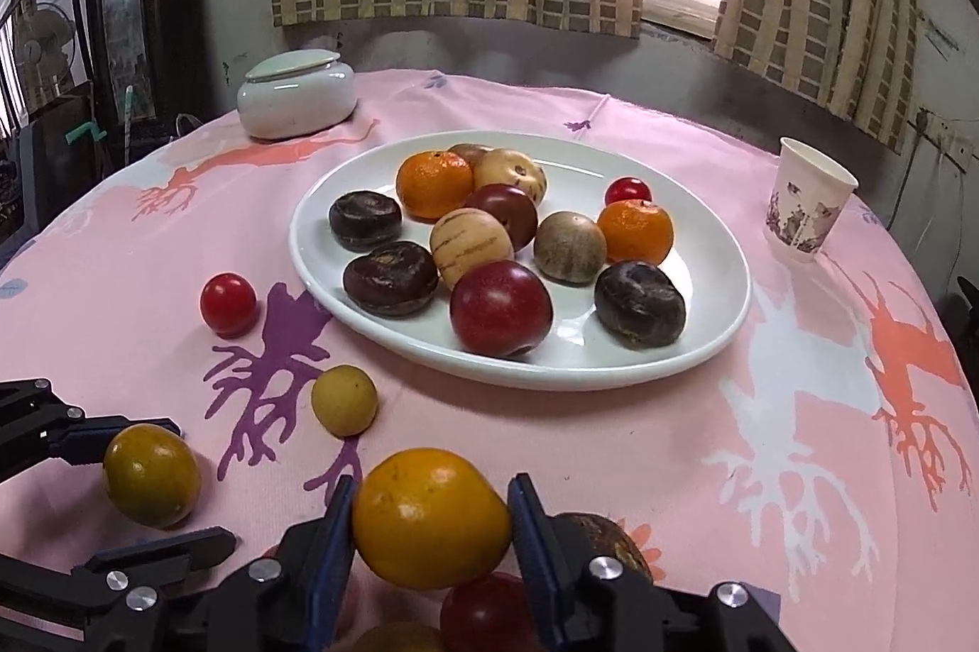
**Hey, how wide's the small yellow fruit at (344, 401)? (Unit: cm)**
~2.5 centimetres

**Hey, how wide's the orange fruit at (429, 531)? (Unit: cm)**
~3.9 centimetres

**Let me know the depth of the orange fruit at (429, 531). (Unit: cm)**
~9.5 centimetres

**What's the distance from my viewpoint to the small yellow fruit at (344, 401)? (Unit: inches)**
~6.1 inches

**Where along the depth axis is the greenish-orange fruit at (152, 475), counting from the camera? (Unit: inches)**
~5.0 inches

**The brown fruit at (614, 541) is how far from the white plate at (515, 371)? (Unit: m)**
~0.062 metres

